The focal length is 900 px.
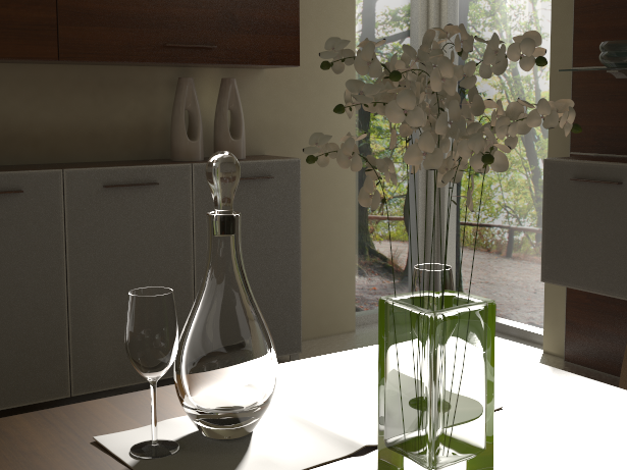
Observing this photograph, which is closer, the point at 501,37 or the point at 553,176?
the point at 553,176

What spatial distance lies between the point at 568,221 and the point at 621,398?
251cm

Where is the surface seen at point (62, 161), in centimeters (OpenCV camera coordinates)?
(-113, -33, 409)

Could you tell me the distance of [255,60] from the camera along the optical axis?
418 cm

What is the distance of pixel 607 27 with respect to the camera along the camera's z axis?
409 centimetres

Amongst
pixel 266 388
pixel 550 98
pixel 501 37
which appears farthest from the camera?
pixel 501 37

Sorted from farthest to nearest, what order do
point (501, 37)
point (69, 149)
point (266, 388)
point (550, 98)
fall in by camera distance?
point (501, 37) > point (550, 98) > point (69, 149) > point (266, 388)

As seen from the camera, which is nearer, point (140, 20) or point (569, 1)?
point (140, 20)

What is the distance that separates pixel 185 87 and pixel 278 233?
822mm

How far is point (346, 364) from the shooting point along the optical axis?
1.75 m

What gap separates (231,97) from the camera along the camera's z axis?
4.30m

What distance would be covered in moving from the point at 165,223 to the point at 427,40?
9.78 feet

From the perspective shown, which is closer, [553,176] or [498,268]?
[553,176]

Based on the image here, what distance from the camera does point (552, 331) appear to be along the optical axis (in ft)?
15.1

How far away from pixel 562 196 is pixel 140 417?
2.89 m

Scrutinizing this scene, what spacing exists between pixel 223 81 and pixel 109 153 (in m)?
0.63

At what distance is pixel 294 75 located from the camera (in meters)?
4.70

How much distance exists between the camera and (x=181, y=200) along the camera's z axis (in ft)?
13.3

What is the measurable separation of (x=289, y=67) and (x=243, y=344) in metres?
3.51

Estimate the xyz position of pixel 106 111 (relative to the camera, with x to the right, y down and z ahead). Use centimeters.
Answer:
(-95, -57, 417)

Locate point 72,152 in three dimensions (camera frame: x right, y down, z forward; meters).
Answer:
(-1.09, -0.37, 4.11)

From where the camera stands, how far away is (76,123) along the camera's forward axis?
411 centimetres

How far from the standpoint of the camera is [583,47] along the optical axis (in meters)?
4.22
